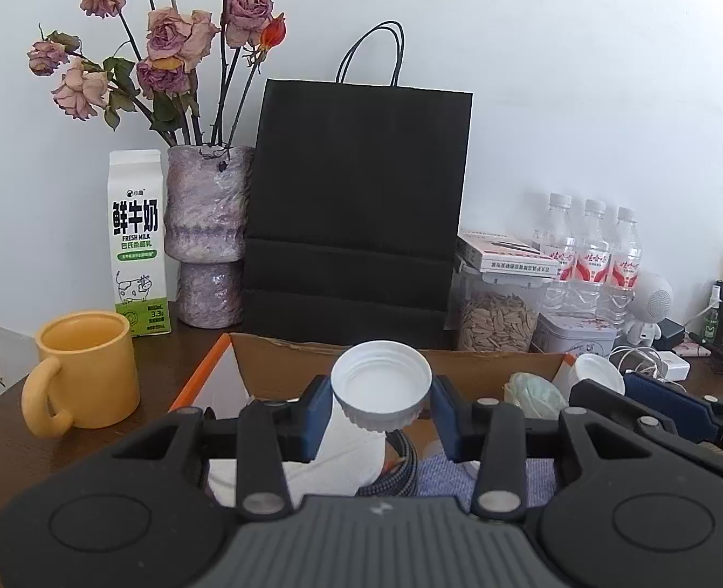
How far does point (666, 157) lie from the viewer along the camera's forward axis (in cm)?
51.2

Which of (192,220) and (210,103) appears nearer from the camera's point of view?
(192,220)

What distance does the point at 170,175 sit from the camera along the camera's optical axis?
456 millimetres

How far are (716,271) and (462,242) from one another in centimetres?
56.5

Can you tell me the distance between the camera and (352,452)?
202mm

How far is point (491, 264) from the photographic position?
16.52 inches

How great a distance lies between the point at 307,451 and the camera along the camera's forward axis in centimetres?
10.0

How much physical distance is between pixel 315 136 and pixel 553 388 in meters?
0.373

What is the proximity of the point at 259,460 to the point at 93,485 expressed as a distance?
0.034 metres

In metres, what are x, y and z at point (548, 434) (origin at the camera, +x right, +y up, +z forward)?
(0.048, -0.037, 0.092)

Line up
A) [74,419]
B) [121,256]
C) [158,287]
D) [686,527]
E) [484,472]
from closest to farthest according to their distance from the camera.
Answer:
[686,527] < [484,472] < [74,419] < [121,256] < [158,287]

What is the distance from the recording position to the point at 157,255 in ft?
1.489

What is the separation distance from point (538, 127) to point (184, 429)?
601 millimetres

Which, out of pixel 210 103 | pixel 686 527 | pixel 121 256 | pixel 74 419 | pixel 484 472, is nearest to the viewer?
pixel 686 527

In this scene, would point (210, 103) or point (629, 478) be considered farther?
point (210, 103)

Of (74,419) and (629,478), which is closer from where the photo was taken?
(629,478)

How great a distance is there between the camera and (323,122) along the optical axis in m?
0.445

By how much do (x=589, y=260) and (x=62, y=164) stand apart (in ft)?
3.009

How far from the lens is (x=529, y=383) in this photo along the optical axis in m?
0.324

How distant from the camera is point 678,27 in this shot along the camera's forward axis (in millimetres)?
437

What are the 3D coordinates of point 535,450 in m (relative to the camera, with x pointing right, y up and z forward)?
(0.045, -0.042, 0.094)

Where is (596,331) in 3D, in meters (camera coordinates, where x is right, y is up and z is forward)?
(0.309, -0.051, 0.465)

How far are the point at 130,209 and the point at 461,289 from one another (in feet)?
1.399
